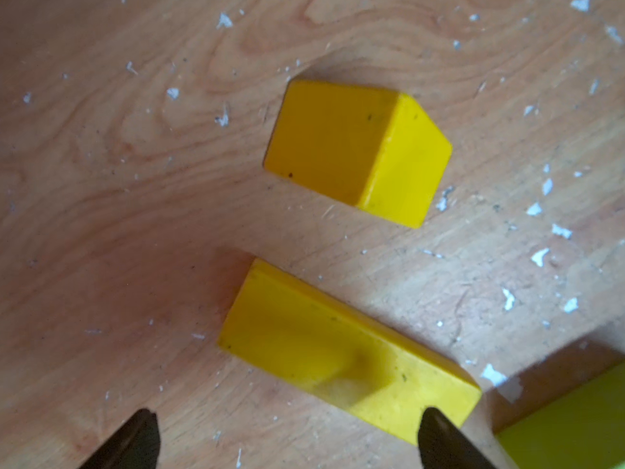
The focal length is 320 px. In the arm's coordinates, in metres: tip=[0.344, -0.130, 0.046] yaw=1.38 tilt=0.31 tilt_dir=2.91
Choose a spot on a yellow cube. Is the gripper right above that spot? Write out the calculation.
Yellow cube: pixel (358, 145)
Spot straight below the gripper: (284, 390)
Offset right in the picture ~ 0.020 m
Offset up in the picture ~ 0.075 m
Picture right, in the arm's axes = (cos(yaw), sin(yaw)) = (cos(1.38), sin(1.38)) = (0.190, 0.982)
Picture up, in the arm's axes = (-sin(yaw), cos(yaw)) = (-0.982, 0.190)
Move = offset right * picture right + offset up * picture up = 0.020 * (0.190, 0.982) + 0.075 * (-0.982, 0.190) = (-0.070, 0.034) m
Goal = tip + move = (0.344, -0.130) + (-0.070, 0.034) = (0.274, -0.096) m
Length of the move = sqrt((-0.070)**2 + 0.034**2) = 0.078 m
Lined up (within 0.02 m)? 0.078 >= 0.02, so no
